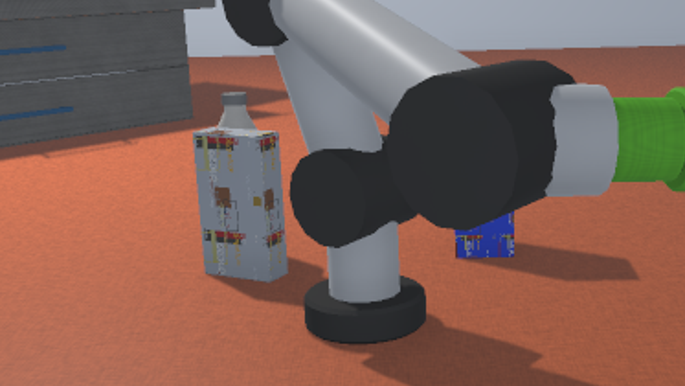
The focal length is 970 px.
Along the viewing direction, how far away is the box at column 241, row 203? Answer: The box at column 241, row 203 sits 113.2cm from the camera.
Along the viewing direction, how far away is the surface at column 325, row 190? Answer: The surface at column 325, row 190 sits 92.0cm from the camera.
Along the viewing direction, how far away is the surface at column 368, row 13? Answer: The surface at column 368, row 13 sits 75.8cm from the camera.
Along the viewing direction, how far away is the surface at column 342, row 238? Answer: The surface at column 342, row 238 sits 91.9cm from the camera.
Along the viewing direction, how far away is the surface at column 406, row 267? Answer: The surface at column 406, row 267 sits 116.4cm from the camera.
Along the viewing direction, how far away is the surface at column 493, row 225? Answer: The surface at column 493, row 225 sits 117.3cm from the camera.
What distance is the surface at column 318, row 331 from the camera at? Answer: The distance between the lens and the surface at column 318, row 331 is 95.1cm.
